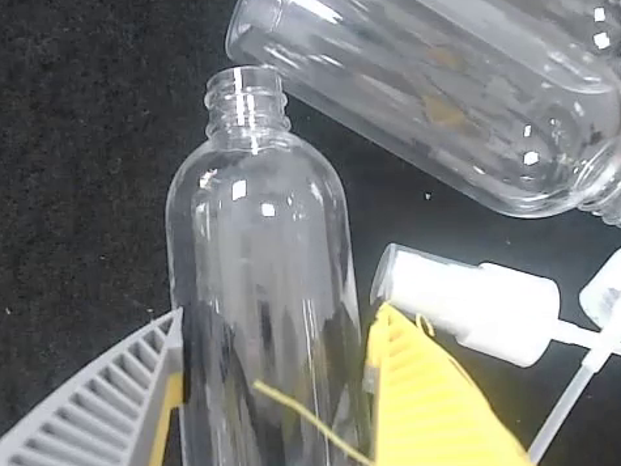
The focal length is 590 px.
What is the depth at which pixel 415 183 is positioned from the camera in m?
0.173

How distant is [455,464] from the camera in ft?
0.298

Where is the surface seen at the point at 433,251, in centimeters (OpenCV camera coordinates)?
(3.4, 0.5, 17.0)

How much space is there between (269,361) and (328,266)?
0.024m

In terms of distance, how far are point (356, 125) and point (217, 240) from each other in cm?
5.3

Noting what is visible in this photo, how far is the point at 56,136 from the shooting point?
0.516 feet

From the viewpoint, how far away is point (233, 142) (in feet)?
0.434

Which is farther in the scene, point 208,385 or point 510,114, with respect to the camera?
point 510,114

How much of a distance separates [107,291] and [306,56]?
0.078m

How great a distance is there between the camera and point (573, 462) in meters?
0.167

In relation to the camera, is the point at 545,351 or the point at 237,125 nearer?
the point at 237,125

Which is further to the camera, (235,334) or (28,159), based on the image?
(28,159)

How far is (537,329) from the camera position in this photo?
0.147 meters

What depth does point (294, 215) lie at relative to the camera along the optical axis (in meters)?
0.128

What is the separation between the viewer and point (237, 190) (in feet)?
0.419

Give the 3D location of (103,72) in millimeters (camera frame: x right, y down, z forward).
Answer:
(-58, -45, 163)

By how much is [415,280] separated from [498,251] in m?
0.038
